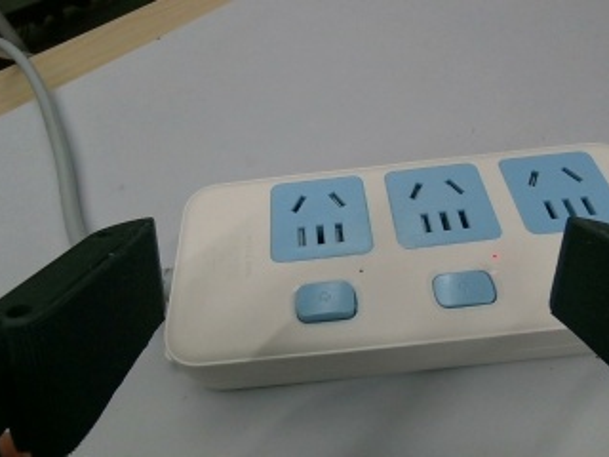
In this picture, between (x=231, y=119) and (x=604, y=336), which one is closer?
(x=604, y=336)

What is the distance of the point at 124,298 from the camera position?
8.0 centimetres

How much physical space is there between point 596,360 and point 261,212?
125 mm

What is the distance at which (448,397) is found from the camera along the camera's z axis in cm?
13.2

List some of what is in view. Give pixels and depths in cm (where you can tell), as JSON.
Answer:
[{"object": "power strip", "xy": [421, 258], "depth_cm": 13.1}, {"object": "grey cord", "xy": [56, 143]}]

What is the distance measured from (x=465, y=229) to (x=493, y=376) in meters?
0.050

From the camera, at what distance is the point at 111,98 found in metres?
0.251

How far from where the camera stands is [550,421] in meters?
0.123

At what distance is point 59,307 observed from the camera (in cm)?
6.5

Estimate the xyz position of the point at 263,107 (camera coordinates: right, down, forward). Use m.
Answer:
(-0.022, -0.066, 0.229)

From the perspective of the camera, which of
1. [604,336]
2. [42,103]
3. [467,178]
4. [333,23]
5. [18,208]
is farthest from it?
[333,23]

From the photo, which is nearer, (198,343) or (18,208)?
(198,343)

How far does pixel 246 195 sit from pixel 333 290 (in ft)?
0.175

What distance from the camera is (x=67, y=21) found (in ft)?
5.210

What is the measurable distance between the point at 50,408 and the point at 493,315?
0.108m

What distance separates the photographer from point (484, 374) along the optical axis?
135 millimetres

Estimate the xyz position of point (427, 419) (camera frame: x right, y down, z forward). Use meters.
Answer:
(0.039, 0.061, 0.129)

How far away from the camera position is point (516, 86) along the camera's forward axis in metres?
0.212
